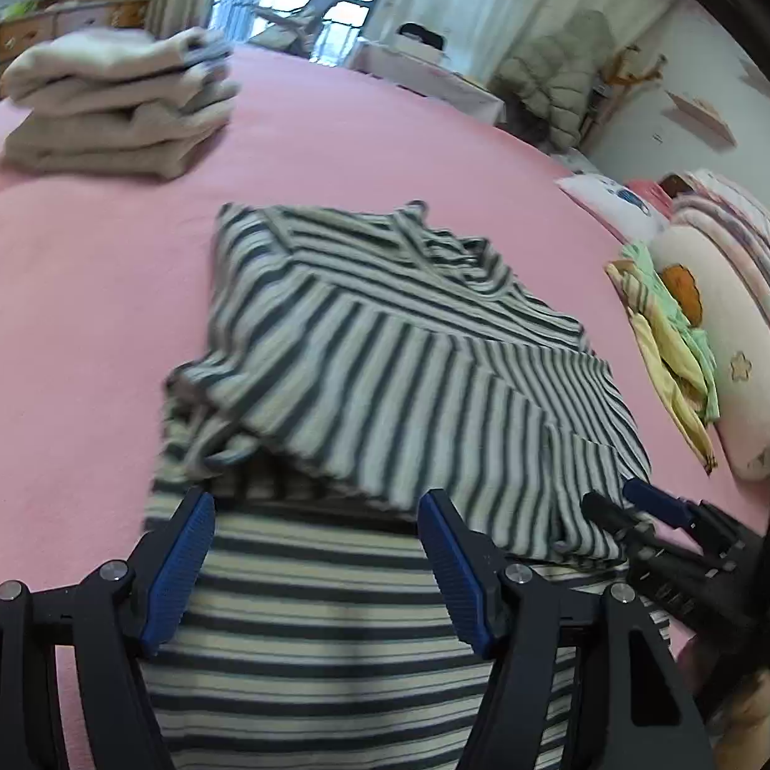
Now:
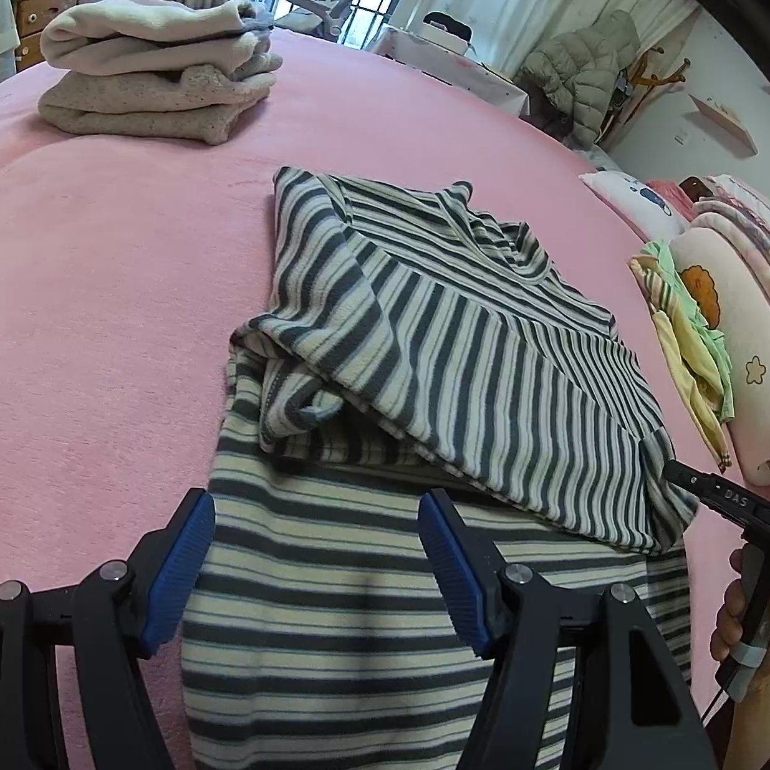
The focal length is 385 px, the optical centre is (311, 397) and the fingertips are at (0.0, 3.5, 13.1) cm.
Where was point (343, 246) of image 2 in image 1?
[271, 285]
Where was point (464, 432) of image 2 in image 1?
[395, 465]
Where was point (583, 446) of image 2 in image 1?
[539, 466]
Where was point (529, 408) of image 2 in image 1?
[475, 433]
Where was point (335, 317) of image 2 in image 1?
[251, 362]
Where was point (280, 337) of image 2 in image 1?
[198, 385]
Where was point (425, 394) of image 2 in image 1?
[352, 430]
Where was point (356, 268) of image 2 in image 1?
[282, 308]
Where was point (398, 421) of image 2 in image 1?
[314, 461]
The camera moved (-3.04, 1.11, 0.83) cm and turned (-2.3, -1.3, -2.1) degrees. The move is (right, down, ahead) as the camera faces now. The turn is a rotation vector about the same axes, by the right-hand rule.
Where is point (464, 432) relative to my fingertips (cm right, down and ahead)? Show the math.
In image 1: (395, 465)
Lens distortion: too large to triangulate
Depth ≈ 18.4 cm
Right of the camera ≈ 7.8 cm
Down from the camera ≈ 1.8 cm
Offset = (right, down, depth) - fingertips = (7.8, 1.8, 18.4) - (0.0, 3.5, 13.1) = (7.8, -1.7, 5.3) cm
Between the fingers? no
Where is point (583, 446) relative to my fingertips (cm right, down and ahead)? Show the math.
In image 1: (539, 466)
Lens distortion: too large to triangulate
Depth ≈ 22.1 cm
Right of the camera ≈ 19.3 cm
Down from the camera ≈ 3.4 cm
Offset = (right, down, depth) - fingertips = (19.3, 3.4, 22.1) - (0.0, 3.5, 13.1) = (19.3, -0.1, 9.0) cm
Between the fingers? no
